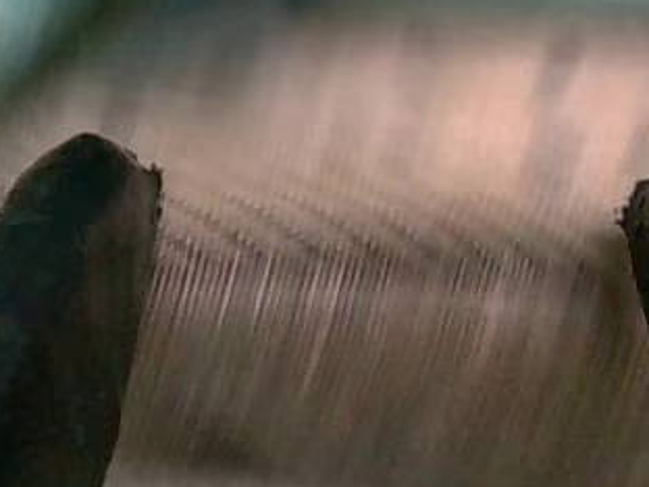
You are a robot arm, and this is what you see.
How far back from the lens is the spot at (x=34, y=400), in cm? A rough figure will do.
About 6 cm
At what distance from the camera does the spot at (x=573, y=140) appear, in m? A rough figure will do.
About 0.11 m
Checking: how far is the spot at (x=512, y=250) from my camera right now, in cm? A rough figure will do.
About 10 cm
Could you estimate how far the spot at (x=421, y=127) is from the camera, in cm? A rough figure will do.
About 10 cm
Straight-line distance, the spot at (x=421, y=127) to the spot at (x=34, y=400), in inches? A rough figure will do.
About 2 in
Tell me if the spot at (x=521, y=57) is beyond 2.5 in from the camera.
Yes
